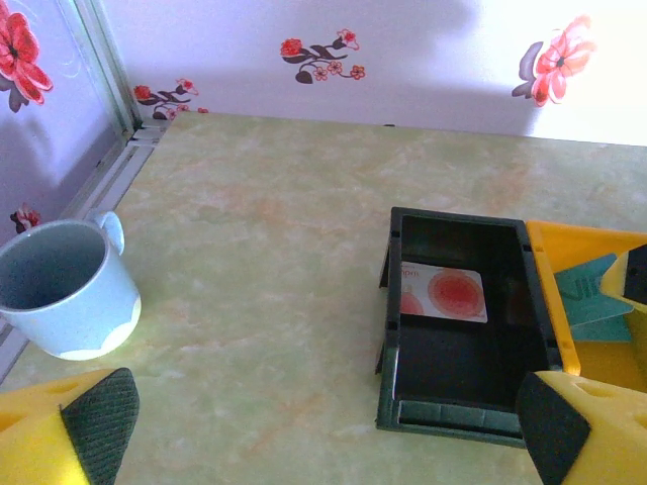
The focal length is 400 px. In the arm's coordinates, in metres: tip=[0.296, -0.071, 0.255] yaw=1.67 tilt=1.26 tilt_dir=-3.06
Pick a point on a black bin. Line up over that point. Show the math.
Black bin: pixel (455, 219)
Spot straight below the gripper: below the image
Offset right in the image ≈ 0.119 m
Offset up in the image ≈ 0.217 m
Image right, in the arm's axes = (cos(yaw), sin(yaw)) = (cos(1.67), sin(1.67)) = (-0.099, 0.995)
Image up, in the arm's axes = (-sin(yaw), cos(yaw)) = (-0.995, -0.099)
Move = offset right · image right + offset up · image up = 0.119 · (-0.099, 0.995) + 0.217 · (-0.995, -0.099) = (-0.228, 0.097) m
New position = tip + move = (0.296, -0.071) + (-0.228, 0.097) = (0.068, 0.026) m
Distance to move = √((-0.228)² + 0.097²) = 0.248 m
Lined up before moving (within 0.02 m)? 0.248 ≥ 0.02, so no
